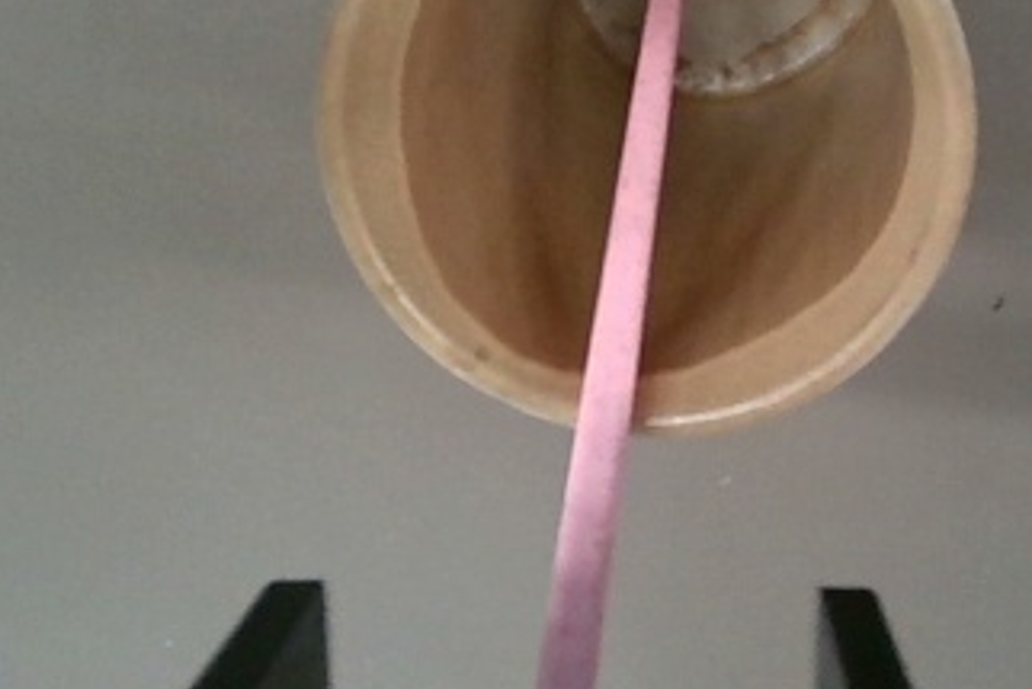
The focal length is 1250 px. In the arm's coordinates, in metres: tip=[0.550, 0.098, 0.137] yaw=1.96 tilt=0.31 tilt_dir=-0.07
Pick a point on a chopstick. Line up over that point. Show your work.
Chopstick: at (607, 386)
Spot straight below the gripper: (694, 213)
Gap right in the picture: about 0.004 m
Gap up in the picture: about 0.035 m (as if seen from straight overhead; perspective puts the point's pixel below the landing spot)
Picture right, in the arm's axes = (cos(yaw), sin(yaw)) = (cos(1.96), sin(1.96)) = (-0.379, 0.925)
Picture up, in the arm's axes = (-sin(yaw), cos(yaw)) = (-0.925, -0.379)
Move = gap right * picture right + gap up * picture up = 0.004 * (-0.379, 0.925) + 0.035 * (-0.925, -0.379) = (-0.034, -0.010) m
Goal = tip + move = (0.550, 0.098) + (-0.034, -0.010) = (0.516, 0.088) m
Length of the move = sqrt((-0.034)^2 + (-0.010)^2) = 0.035 m
Already lined up (within 0.02 m)? 0.035 >= 0.02, so no
